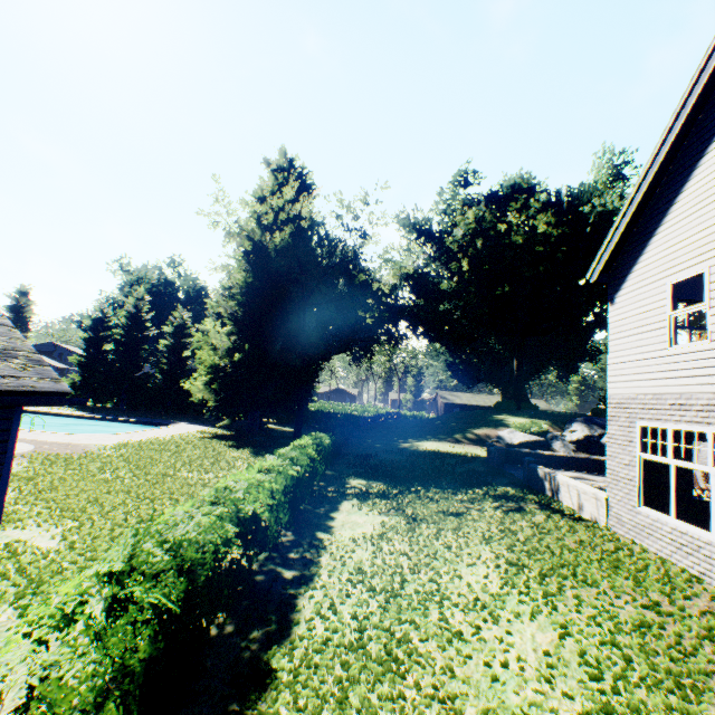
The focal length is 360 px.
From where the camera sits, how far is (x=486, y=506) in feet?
37.6

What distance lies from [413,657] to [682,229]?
32.3ft

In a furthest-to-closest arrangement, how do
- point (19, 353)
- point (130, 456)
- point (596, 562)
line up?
1. point (130, 456)
2. point (596, 562)
3. point (19, 353)

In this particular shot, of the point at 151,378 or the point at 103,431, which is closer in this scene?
the point at 103,431

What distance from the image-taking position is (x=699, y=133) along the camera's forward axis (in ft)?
25.0

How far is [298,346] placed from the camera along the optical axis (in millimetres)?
28844

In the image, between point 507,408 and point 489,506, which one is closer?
point 489,506

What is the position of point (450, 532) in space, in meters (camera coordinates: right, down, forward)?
(2.45, 4.60, 9.41)

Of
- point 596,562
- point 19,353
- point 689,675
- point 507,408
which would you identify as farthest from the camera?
point 507,408

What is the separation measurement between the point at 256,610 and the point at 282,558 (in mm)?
2044

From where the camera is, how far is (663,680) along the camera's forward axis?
417 cm

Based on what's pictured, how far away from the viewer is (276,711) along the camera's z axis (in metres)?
3.96

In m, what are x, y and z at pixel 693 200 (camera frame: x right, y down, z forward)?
(7.17, -3.35, 7.64)

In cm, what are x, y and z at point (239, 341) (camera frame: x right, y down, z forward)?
(-991, -136, 3006)

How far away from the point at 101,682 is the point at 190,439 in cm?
2309

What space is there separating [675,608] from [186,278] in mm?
66090

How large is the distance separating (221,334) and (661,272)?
2604 centimetres

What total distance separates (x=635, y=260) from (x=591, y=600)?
8066 millimetres

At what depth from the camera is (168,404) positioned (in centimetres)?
4059

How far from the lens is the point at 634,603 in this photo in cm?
554

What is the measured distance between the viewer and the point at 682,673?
4238 millimetres

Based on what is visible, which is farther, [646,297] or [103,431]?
[103,431]

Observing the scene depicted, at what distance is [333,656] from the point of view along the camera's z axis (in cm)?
485
